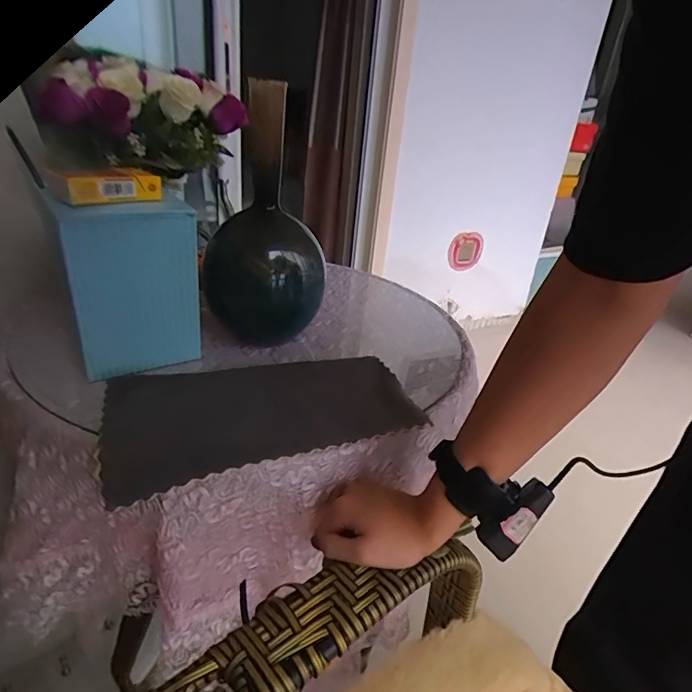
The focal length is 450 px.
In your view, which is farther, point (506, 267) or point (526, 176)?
point (506, 267)

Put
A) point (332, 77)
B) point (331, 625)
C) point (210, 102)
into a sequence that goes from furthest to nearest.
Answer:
point (332, 77) > point (210, 102) > point (331, 625)

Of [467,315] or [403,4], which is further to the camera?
[467,315]

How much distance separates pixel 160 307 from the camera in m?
0.53

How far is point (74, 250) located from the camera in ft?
1.44

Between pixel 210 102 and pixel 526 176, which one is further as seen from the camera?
pixel 526 176

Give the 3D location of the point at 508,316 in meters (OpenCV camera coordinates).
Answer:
(0.812, -0.148, 2.248)

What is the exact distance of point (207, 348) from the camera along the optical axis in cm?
55.9

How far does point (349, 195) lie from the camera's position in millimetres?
1749

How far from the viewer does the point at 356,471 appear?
0.43 meters

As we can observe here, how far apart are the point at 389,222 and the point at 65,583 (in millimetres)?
1507

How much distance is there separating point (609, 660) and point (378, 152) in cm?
149.9

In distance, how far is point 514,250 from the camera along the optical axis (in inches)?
82.62

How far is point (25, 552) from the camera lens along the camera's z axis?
1.447 feet

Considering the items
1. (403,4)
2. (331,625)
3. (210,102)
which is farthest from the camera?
(403,4)

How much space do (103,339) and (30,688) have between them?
1.708 feet

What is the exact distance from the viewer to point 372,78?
4.909ft

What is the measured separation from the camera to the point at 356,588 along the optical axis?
1.149ft

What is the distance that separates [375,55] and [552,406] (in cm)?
149.9

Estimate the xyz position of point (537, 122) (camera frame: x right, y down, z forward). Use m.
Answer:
(0.767, -0.894, 1.804)

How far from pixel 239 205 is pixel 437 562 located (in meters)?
1.46

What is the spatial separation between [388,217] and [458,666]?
58.35 inches

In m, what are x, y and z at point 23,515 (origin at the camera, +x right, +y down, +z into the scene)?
(-0.305, 0.161, 0.428)
